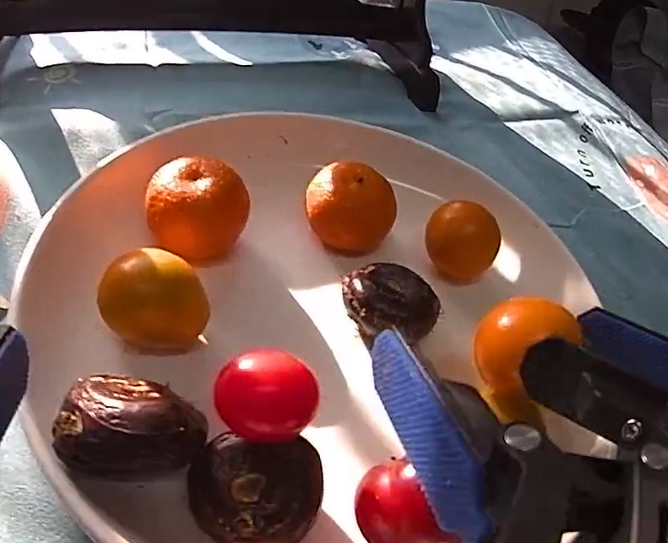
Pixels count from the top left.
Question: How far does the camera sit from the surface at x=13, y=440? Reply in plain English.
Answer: Looking through the camera, the surface at x=13, y=440 is about 0.155 meters away.

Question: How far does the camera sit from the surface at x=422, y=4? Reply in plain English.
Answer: Looking through the camera, the surface at x=422, y=4 is about 0.394 meters away.

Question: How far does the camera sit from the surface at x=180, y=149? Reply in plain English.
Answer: Looking through the camera, the surface at x=180, y=149 is about 0.250 meters away.

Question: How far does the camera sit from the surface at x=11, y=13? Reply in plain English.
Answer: Looking through the camera, the surface at x=11, y=13 is about 0.294 meters away.

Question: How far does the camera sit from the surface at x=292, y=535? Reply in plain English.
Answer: Looking through the camera, the surface at x=292, y=535 is about 0.145 meters away.

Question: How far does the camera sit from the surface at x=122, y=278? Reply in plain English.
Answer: Looking through the camera, the surface at x=122, y=278 is about 0.175 meters away.

